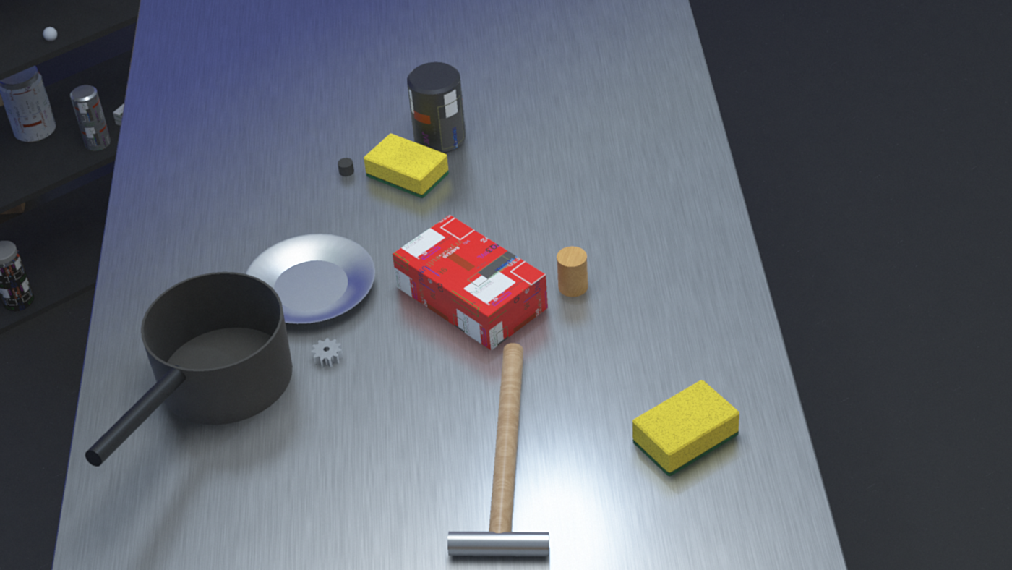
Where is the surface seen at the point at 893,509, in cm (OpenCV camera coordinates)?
(69.7, 40.4, 300.6)

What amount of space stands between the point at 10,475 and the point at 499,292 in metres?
1.52

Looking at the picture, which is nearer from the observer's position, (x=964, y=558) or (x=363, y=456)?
(x=363, y=456)

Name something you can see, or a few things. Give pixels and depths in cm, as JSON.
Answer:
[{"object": "pot", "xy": [209, 339], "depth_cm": 210.1}, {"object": "hammer", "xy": [503, 479], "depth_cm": 187.6}]

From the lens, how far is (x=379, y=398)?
79.28 inches

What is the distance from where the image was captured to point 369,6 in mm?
2639

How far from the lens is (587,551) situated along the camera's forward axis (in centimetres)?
182.7

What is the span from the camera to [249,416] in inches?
78.82

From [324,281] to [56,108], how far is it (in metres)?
1.60

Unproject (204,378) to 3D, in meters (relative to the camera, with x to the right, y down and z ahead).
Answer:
(-0.351, 0.109, 1.941)

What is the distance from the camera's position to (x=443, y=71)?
7.581 feet

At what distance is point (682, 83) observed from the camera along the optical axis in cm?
244.1

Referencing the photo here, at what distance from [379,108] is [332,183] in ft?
0.58

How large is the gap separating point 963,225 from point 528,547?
202.6 centimetres

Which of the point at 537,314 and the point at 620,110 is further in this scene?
the point at 620,110

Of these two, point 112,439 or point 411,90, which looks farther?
point 411,90

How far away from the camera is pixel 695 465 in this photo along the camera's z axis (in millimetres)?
1907

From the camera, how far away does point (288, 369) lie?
2.03 m
